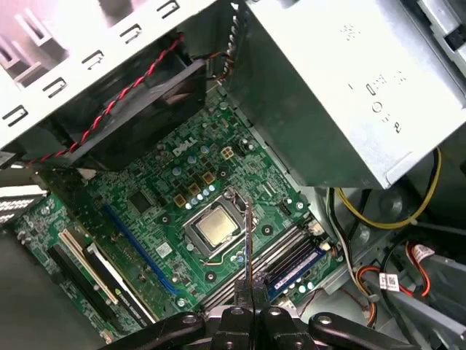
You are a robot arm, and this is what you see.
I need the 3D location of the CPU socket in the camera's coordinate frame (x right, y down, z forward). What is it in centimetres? (-1.7, 5.2, 29.2)
